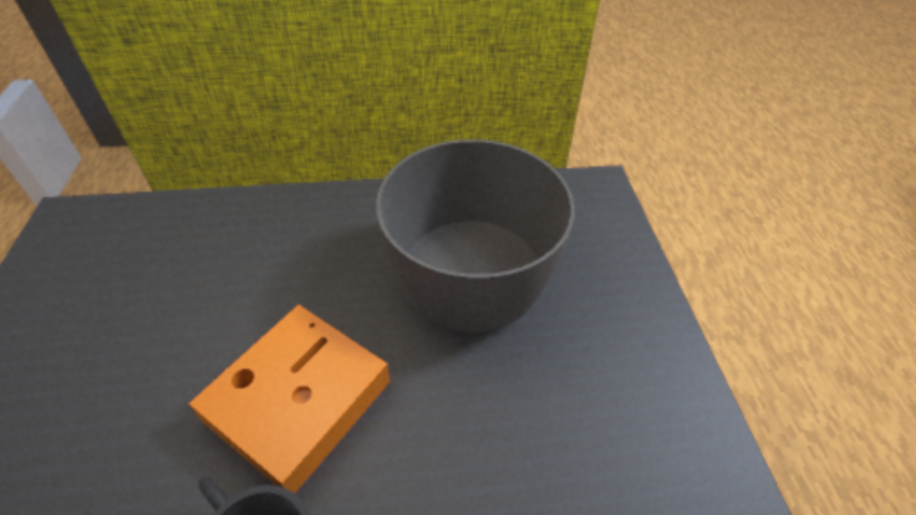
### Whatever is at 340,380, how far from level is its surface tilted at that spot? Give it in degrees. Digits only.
0

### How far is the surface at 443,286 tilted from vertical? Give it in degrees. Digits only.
4

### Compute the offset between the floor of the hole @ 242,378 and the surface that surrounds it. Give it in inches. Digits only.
1

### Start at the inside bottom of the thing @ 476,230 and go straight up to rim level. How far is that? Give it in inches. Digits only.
4

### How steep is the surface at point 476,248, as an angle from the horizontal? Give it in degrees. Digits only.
0

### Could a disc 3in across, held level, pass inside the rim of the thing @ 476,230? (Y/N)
Y

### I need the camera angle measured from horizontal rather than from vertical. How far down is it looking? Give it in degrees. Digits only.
50

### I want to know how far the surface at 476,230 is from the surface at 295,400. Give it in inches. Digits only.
10

